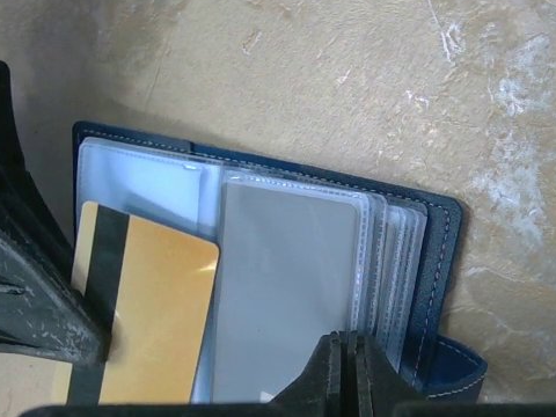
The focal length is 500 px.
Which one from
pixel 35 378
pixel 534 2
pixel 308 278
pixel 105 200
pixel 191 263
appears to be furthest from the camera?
pixel 35 378

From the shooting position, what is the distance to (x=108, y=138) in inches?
8.88

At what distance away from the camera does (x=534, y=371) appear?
133 mm

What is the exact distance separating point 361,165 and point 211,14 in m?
0.082

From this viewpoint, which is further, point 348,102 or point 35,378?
point 35,378

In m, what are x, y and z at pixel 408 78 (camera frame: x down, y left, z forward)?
(-0.039, -0.039, 0.150)

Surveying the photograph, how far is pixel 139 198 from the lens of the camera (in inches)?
7.76

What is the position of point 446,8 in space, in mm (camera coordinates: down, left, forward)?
(-58, -49, 142)

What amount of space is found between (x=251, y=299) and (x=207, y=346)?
2.9 centimetres

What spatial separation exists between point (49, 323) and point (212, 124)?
3.66 inches

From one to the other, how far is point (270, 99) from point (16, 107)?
0.487ft

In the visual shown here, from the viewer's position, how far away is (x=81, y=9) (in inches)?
9.11

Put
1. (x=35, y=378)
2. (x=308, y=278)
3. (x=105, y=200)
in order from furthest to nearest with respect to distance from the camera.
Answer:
(x=35, y=378) → (x=105, y=200) → (x=308, y=278)

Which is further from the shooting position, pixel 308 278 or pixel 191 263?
pixel 191 263

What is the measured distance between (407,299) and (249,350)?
5.9 cm

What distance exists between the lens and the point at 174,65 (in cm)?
20.4

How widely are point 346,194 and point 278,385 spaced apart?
6.9cm

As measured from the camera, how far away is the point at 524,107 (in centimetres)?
13.1

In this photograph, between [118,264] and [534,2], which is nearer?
[534,2]

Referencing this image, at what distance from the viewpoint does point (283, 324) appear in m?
0.165

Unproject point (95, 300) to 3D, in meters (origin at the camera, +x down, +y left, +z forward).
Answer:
(0.035, 0.067, 0.200)

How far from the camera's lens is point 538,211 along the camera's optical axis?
0.427 ft

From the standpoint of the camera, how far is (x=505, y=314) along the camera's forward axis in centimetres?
13.7
